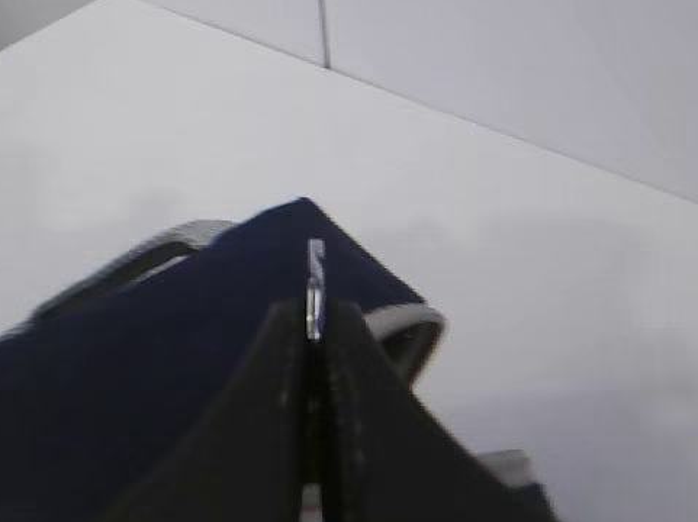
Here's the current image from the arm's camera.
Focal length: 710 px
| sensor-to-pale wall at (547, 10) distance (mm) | 472 |
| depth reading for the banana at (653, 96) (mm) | No banana visible |
